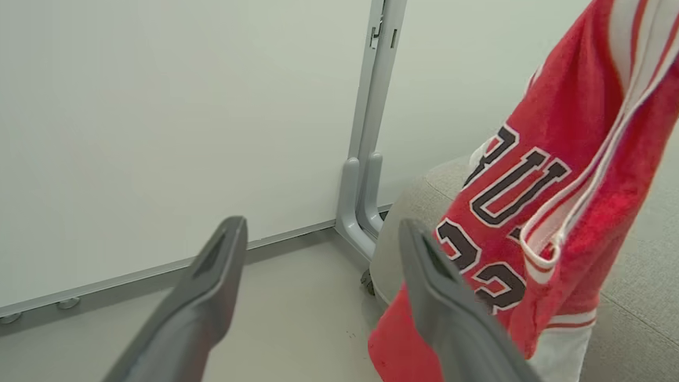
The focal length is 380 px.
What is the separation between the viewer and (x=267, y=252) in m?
0.909

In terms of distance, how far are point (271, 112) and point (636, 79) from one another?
0.594 m

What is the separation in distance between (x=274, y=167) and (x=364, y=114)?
22.9 centimetres

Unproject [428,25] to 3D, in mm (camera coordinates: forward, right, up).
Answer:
(834, 182, 339)

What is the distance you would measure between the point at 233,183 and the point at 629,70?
2.107 ft

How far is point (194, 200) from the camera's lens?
700mm

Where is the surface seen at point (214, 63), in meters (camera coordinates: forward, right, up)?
(0.620, -0.200, 0.205)

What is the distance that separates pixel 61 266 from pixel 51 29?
1.241 ft

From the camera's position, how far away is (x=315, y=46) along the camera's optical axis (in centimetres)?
71.1

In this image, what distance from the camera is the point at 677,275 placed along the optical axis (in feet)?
1.354

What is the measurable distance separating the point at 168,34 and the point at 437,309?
1.996 ft

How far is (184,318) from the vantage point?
0.072m

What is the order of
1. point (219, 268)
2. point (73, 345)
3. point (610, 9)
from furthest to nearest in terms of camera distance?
point (73, 345) > point (610, 9) > point (219, 268)

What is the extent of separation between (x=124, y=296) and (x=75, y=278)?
11.1cm

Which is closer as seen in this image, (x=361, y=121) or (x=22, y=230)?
(x=22, y=230)

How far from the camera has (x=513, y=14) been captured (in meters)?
0.964

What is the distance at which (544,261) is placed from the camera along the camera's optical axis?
0.199 metres

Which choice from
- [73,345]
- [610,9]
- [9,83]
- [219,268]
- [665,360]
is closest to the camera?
[219,268]

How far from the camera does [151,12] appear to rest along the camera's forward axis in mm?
540

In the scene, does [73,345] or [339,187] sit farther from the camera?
[339,187]

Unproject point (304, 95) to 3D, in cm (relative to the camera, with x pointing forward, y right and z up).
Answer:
(74.1, -6.7, 18.0)

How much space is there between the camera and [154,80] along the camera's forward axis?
1.900 ft

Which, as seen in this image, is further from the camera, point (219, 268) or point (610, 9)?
point (610, 9)
